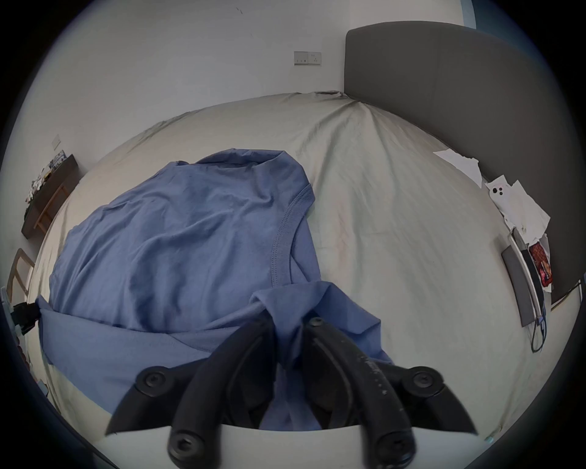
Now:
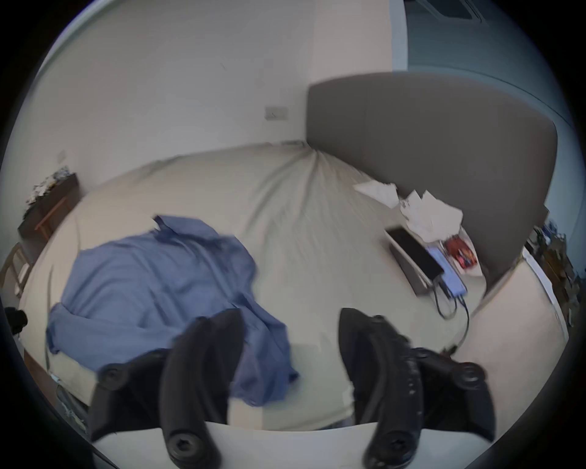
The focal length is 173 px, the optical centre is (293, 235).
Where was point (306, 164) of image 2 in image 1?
[361, 115]
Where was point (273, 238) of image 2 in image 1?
[372, 239]
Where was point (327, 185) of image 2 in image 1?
[404, 144]
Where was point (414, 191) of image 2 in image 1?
[502, 177]
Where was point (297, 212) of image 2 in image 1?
[389, 183]
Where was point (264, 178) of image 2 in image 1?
[311, 127]
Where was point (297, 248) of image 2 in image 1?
[419, 264]
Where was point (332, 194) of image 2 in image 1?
[418, 159]
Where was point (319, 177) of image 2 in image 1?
[387, 133]
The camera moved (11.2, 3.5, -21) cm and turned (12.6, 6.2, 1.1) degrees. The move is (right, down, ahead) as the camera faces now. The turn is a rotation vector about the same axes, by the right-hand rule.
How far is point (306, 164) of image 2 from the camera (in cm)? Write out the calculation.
Same point in image 1: (361, 115)
Lens distortion: too large to triangulate
Estimated depth ≈ 82.7 cm
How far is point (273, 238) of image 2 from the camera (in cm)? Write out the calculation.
Same point in image 1: (372, 239)
Lens distortion: too large to triangulate
Estimated depth ≈ 39.0 cm
